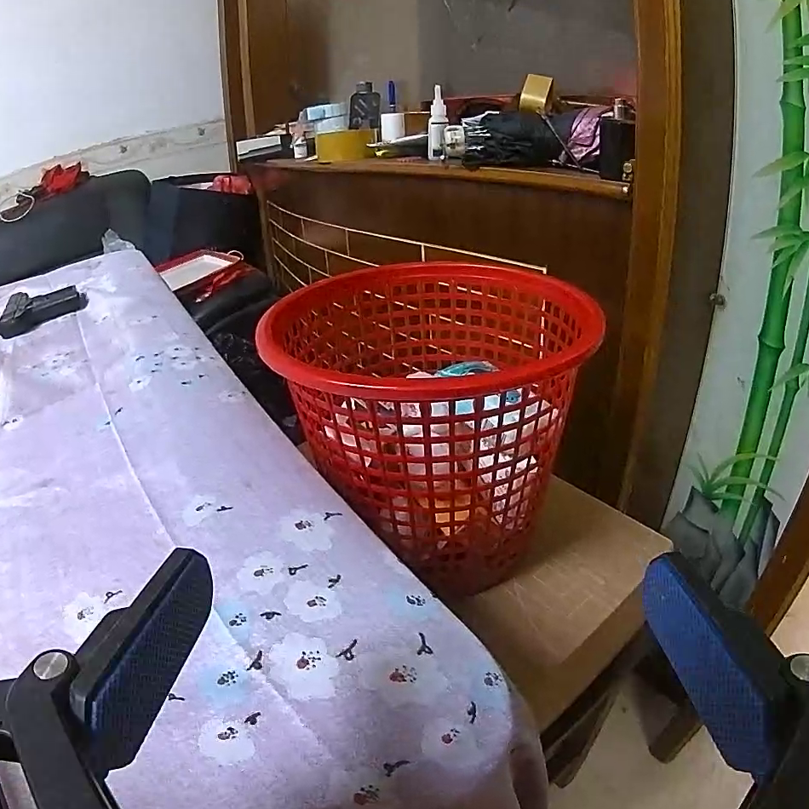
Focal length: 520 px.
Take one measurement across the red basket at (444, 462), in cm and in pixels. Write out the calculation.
True span ≈ 17.9 cm
Edge pixels: (257, 346), (555, 456)
Span in pixels = √((555 − 257)² + (456 − 346)²) = 318 px
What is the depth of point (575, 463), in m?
0.663
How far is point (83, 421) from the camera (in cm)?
28.5
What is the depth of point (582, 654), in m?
0.307
